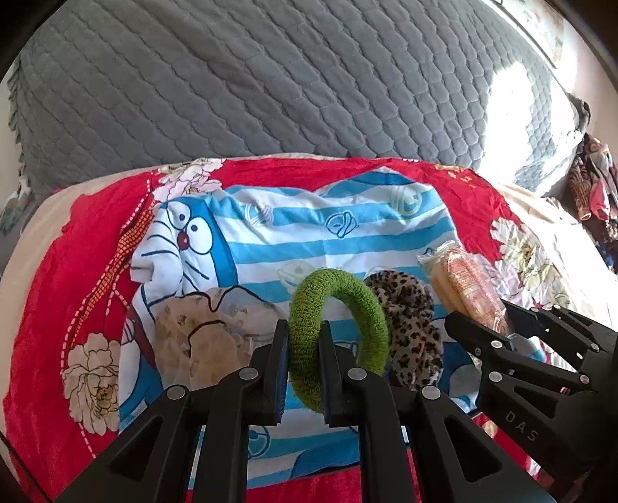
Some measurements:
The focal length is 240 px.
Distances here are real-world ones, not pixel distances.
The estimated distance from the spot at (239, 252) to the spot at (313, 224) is 8.1 cm.
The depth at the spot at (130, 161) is 34.9 cm.
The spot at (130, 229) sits 23.2 cm from the camera.
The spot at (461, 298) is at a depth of 14.8 cm.
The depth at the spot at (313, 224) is 24.4 cm.
